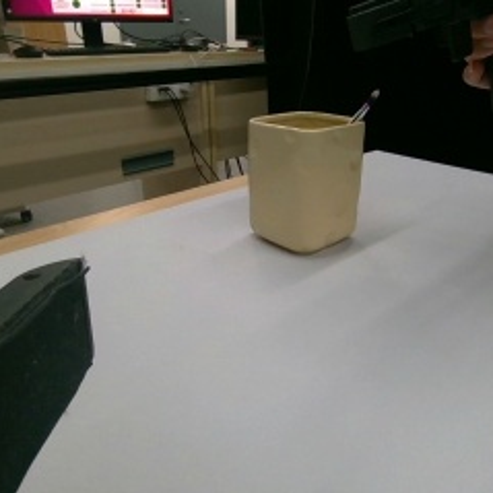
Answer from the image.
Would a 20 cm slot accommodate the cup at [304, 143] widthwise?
Yes.
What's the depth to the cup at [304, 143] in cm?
I'd say 35.4 cm.
